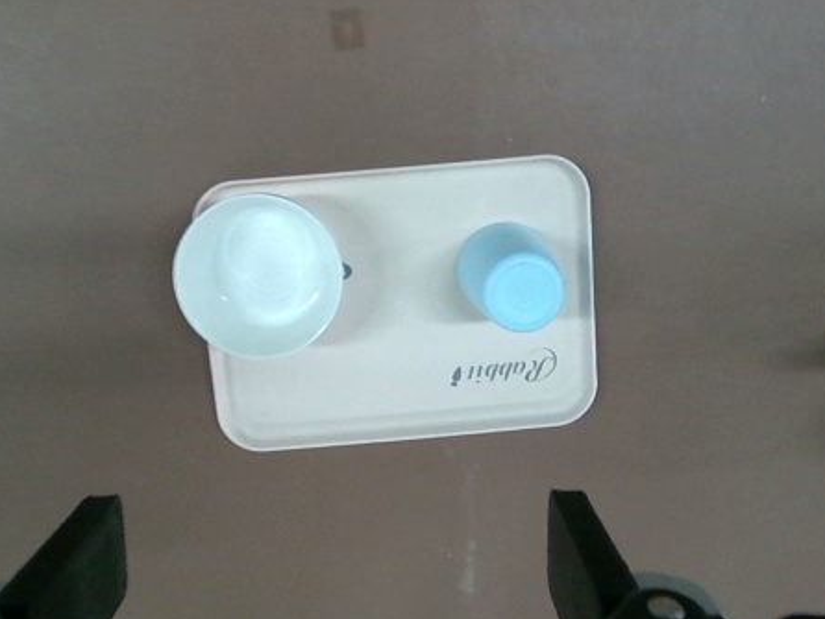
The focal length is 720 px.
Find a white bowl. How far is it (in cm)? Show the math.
Pixel: (258, 263)
Edges: (172, 276), (341, 276)
Size in the image = 341 - 172 = 169 px
Real size ≈ 12.0 cm
Distance from the camera = focal length × real size / size in the image = 720 × 12.0 / 169 = 51.1 cm
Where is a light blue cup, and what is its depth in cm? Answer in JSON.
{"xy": [509, 274], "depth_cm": 48.3}
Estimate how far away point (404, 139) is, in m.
0.549
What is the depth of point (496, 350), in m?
0.575
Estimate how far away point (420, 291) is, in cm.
56.7
